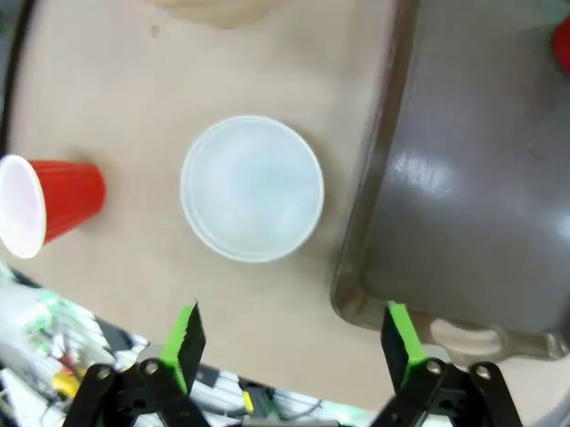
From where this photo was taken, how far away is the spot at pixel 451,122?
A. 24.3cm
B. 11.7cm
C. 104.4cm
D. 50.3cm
A.
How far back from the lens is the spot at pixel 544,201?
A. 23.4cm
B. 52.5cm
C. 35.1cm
A.
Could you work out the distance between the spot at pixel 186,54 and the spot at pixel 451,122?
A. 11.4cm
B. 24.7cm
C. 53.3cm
B.
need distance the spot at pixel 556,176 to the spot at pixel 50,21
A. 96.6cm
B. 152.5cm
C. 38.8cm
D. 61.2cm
D.
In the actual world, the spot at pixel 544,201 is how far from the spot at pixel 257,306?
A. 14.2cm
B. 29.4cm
B.
